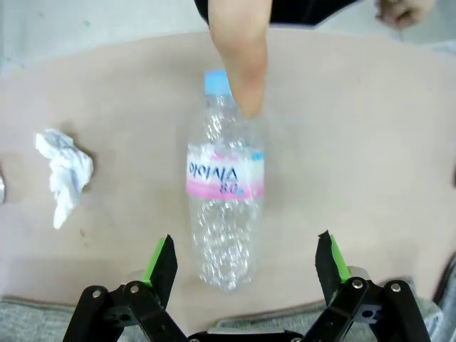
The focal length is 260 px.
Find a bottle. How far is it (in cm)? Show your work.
Position in the image: (224, 207)
Opposite edges: (186, 178), (263, 181)
Apparent size = √((263 - 186)² + (181 - 178)²) = 77 px
Real size ≈ 5.5 cm
Distance = focal length × real size / apparent size = 260 × 5.5 / 77 = 18.6 cm
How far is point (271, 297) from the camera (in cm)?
25.4
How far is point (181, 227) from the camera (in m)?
0.229
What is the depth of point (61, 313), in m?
0.231
